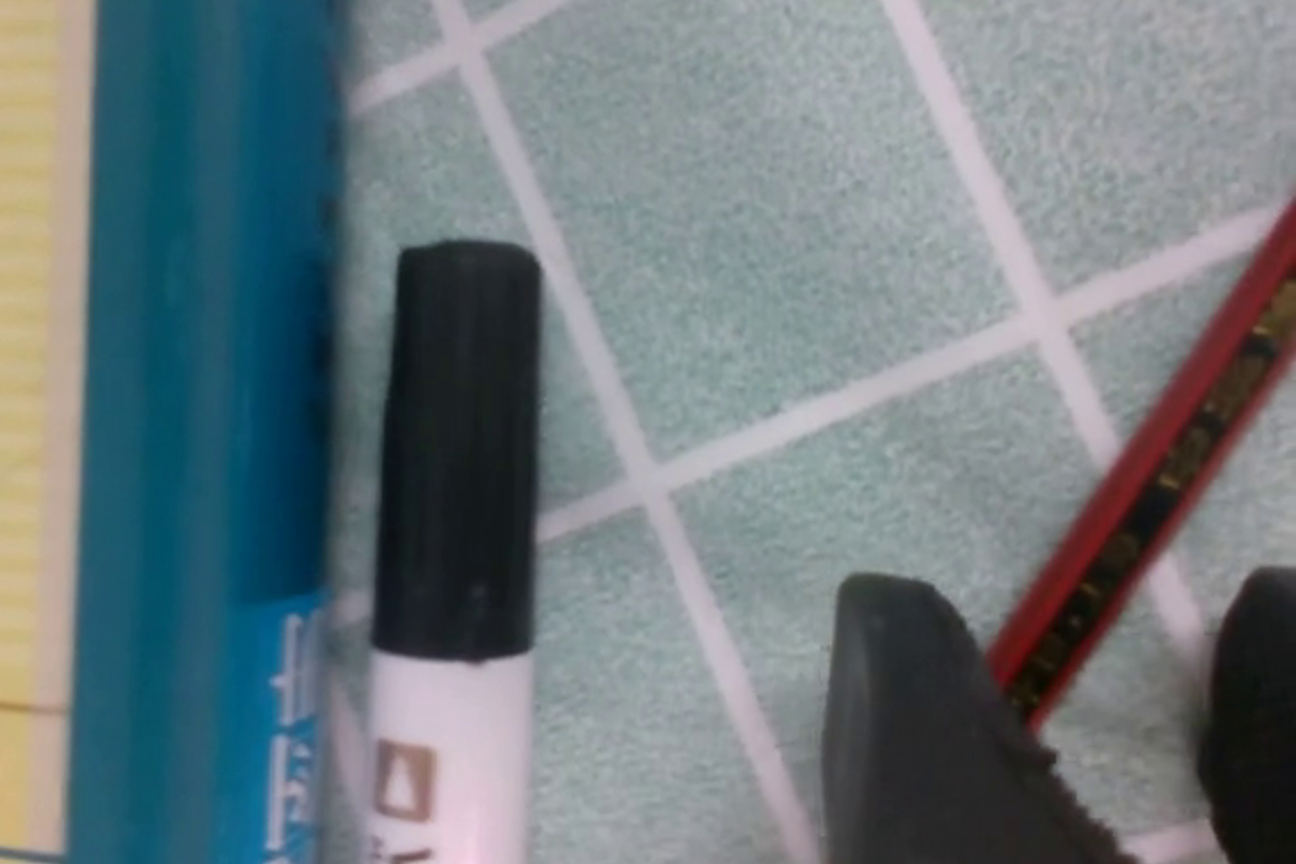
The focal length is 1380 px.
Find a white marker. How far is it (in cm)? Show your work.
Position in the image: (453, 611)
Opposite edges: (376, 582), (533, 586)
Apparent span = √((533 - 376)² + (586 - 582)²) = 157 px
True span ≈ 1.5 cm
Distance = focal length · true span / apparent span = 1380 · 1.5 / 157 = 13.2 cm
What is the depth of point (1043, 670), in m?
0.129
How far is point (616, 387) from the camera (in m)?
0.138
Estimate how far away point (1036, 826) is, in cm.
7.2
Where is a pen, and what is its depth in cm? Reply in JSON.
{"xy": [1148, 494], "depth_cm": 12.6}
